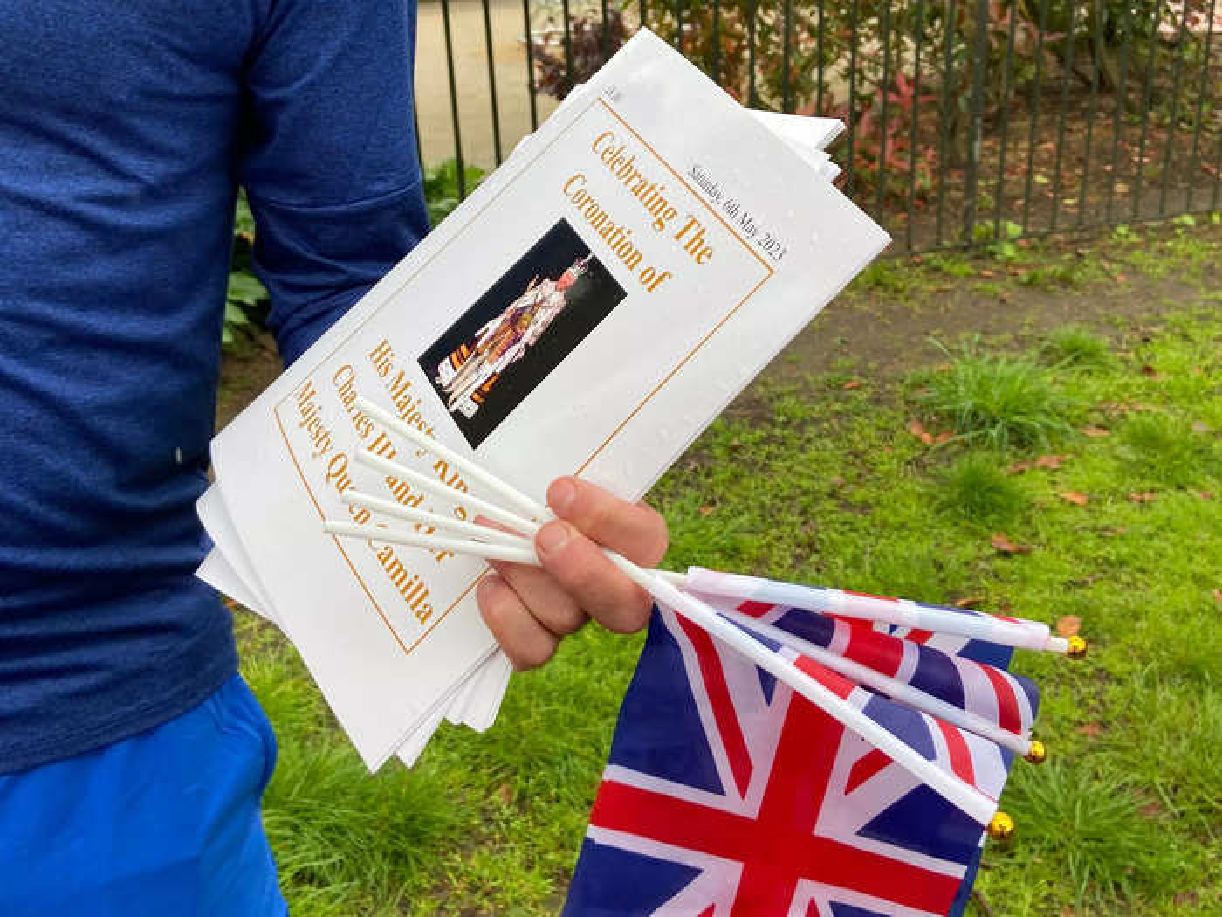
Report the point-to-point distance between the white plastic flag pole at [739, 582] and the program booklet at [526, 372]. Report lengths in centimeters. 9.2 cm.
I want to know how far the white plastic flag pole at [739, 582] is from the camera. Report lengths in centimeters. 59.7 cm.
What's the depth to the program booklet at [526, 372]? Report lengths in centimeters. 60.1 cm.
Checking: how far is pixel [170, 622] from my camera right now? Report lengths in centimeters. 70.2 cm.
